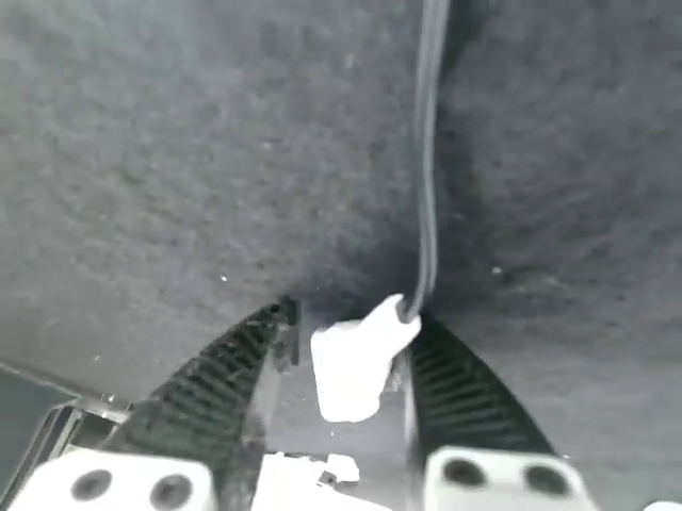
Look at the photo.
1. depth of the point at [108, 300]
14.9 cm.
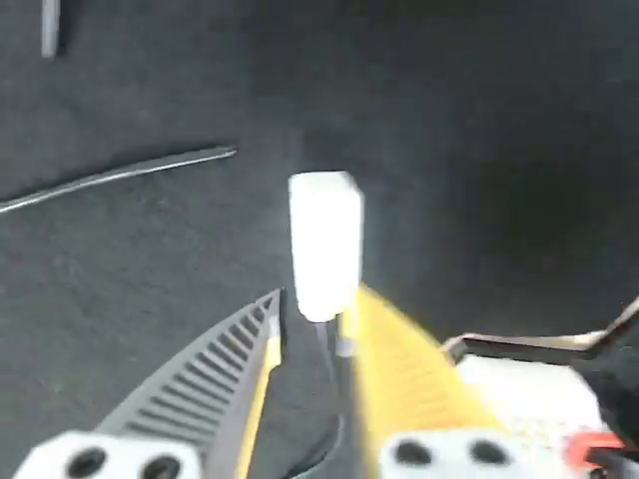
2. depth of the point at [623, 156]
17.0 cm.
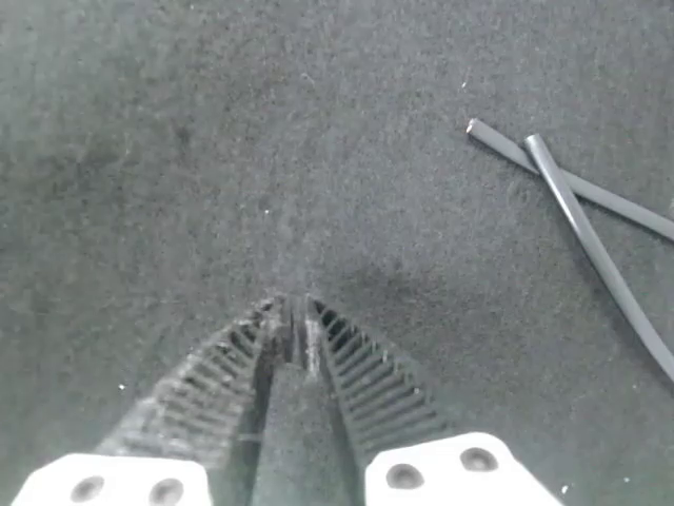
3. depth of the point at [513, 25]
14.7 cm.
